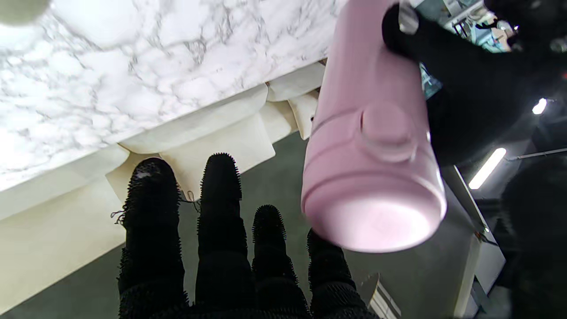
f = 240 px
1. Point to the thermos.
(374, 177)
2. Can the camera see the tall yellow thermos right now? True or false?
False
